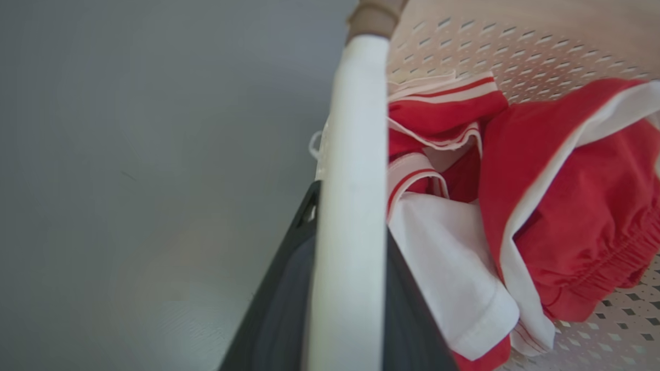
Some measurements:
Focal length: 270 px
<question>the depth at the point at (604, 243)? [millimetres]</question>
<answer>131</answer>
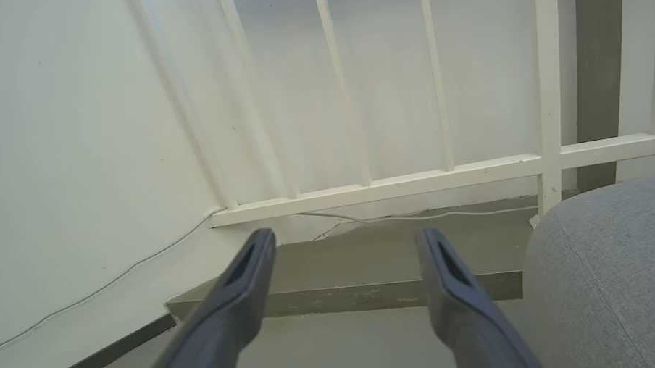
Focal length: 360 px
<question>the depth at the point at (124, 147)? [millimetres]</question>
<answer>849</answer>
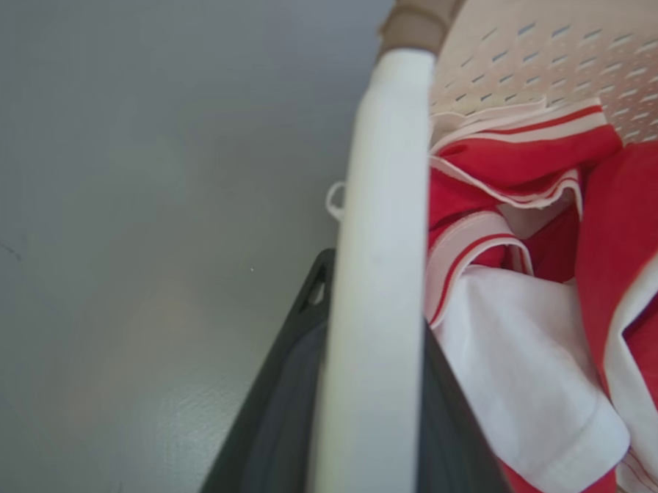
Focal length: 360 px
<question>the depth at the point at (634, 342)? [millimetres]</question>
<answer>127</answer>
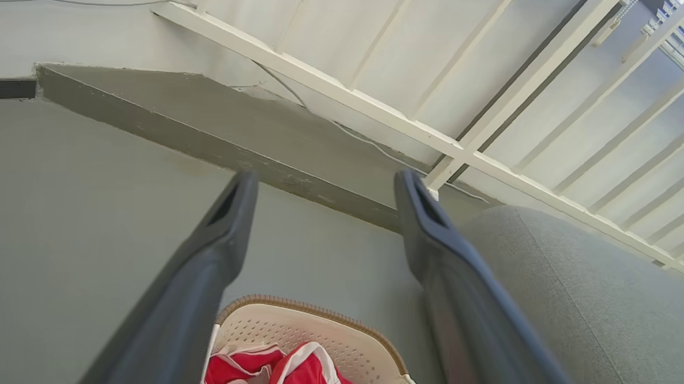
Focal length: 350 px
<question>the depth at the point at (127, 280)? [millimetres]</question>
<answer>498</answer>
